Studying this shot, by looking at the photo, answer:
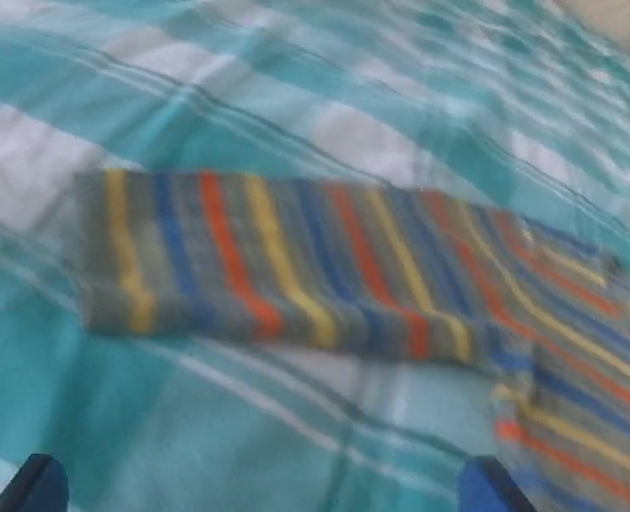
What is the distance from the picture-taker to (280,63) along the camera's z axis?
42.1 cm

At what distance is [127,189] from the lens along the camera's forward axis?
25.1 centimetres

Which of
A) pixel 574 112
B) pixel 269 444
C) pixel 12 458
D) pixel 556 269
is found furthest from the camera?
pixel 574 112

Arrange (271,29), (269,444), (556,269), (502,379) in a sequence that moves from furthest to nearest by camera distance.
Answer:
(271,29) > (556,269) > (502,379) > (269,444)

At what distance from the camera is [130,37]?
36.6 centimetres

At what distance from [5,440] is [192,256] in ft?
0.399

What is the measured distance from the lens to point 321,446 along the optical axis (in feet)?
0.654

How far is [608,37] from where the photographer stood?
4.297 feet

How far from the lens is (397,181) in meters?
0.351

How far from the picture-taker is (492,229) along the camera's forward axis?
36.5 centimetres

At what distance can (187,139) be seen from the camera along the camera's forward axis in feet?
0.973

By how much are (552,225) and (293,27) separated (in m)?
0.314

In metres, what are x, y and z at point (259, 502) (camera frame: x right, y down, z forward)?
(-0.019, 0.088, 0.172)

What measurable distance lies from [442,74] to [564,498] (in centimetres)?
49.2

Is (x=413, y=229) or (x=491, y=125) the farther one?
(x=491, y=125)

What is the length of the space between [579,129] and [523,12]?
631mm

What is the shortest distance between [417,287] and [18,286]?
0.668 feet

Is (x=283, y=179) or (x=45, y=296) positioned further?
(x=283, y=179)

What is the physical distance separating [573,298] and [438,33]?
0.590 meters

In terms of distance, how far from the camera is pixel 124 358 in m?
0.188

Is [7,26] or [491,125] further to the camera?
[491,125]

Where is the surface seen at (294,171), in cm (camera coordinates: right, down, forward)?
(-1.2, -5.2, 31.6)

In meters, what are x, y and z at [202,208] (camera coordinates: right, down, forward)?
(-0.057, -0.025, 0.263)
